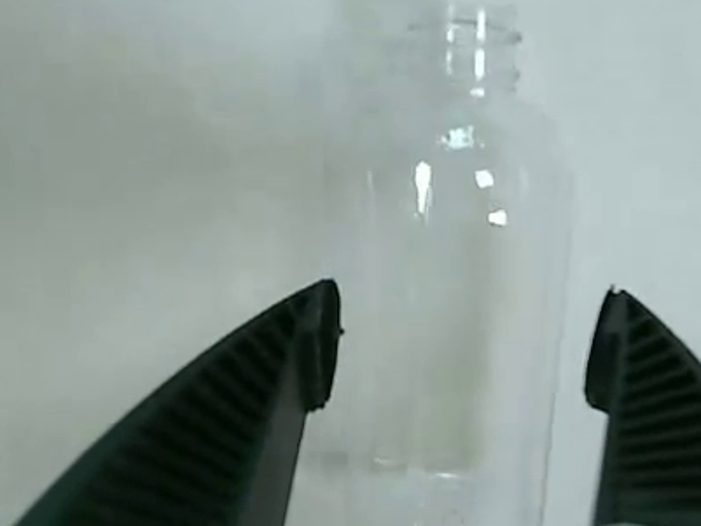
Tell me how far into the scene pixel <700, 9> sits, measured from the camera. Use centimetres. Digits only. 16
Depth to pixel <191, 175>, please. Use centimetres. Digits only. 17
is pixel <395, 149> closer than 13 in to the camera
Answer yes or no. yes
